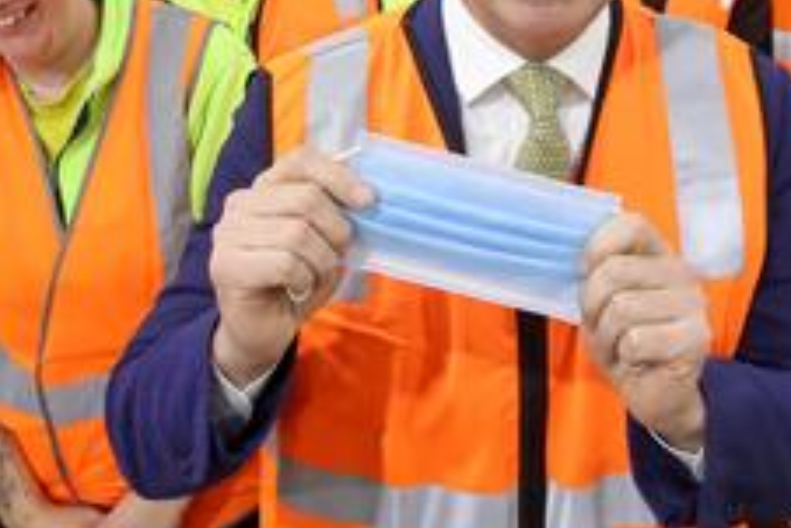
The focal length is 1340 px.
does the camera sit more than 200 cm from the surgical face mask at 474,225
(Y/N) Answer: N.
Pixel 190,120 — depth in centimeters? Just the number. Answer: 133.7
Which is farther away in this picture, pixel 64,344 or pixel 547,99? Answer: pixel 64,344
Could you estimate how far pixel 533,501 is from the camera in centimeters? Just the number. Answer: 100.0
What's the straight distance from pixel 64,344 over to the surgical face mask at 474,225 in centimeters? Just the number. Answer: 59.8
